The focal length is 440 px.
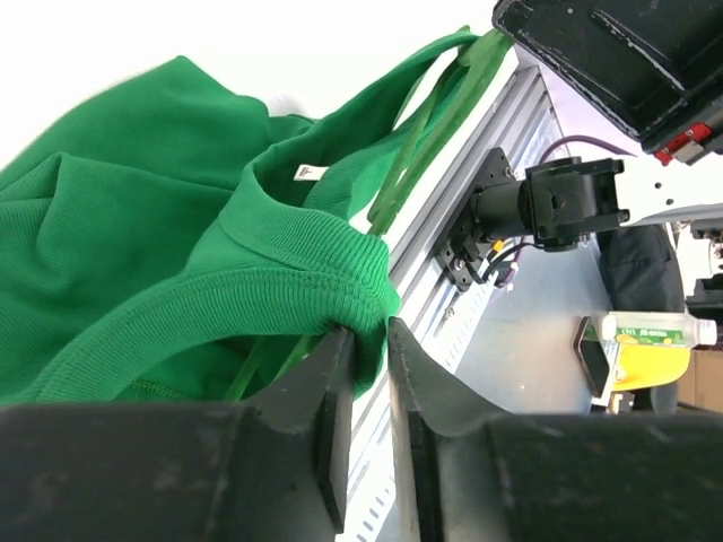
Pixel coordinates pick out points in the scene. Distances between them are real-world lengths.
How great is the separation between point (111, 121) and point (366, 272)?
0.613 ft

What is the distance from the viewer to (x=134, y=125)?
0.796 feet

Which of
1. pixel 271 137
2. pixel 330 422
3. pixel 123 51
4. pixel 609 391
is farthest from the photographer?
pixel 609 391

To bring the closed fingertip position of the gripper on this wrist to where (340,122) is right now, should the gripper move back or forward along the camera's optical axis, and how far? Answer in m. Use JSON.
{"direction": "forward", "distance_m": 0.100}

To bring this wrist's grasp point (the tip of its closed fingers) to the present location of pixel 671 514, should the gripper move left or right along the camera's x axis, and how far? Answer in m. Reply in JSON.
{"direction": "right", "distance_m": 0.019}

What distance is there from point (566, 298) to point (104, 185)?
673 mm

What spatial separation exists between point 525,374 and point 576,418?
616mm

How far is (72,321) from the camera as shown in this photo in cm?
20.6

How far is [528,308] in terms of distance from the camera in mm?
613

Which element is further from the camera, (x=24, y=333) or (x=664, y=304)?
(x=664, y=304)

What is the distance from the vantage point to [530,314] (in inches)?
24.31

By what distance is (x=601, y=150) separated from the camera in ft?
2.29

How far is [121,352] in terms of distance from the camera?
0.451 ft

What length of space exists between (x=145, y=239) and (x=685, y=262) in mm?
1428

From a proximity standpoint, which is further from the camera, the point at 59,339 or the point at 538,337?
the point at 538,337

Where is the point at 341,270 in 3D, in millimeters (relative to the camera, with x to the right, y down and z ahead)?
(-8, 0, 136)

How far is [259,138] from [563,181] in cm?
28.3

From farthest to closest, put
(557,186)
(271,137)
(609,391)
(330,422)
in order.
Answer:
(609,391) → (557,186) → (271,137) → (330,422)

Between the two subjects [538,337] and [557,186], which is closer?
[557,186]

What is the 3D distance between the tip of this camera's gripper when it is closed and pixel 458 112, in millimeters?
100

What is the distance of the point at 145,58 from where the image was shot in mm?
262

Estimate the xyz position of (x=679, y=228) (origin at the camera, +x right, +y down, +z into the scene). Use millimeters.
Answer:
(888, -123, 1241)

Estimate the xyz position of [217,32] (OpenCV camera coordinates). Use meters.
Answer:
(-0.101, -0.162, 0.295)

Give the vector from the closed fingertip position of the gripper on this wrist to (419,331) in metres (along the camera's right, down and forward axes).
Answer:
(0.052, 0.041, 0.294)

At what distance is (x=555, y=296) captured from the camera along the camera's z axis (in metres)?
0.68

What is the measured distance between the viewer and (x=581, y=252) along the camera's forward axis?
0.77 metres

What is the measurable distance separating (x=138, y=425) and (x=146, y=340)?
0.382 ft
